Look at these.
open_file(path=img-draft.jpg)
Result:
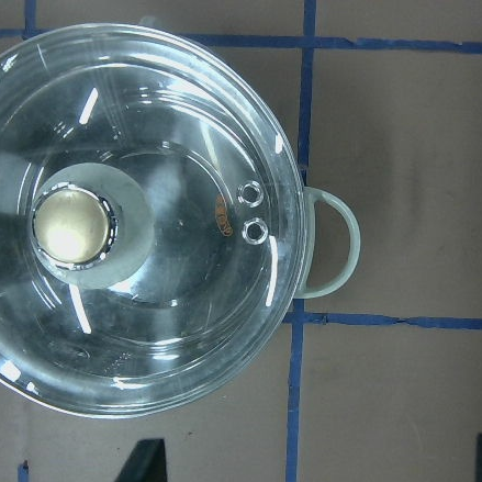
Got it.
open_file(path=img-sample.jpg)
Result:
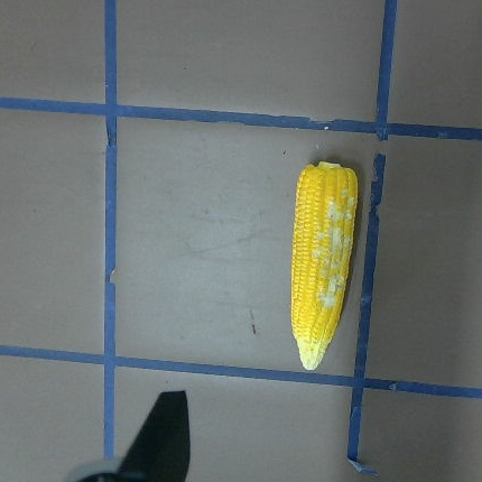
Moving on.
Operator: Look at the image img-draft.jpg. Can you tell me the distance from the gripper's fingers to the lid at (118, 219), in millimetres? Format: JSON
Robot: {"result_mm": 164}
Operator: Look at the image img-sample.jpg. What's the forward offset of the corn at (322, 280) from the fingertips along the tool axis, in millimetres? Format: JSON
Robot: {"result_mm": 272}
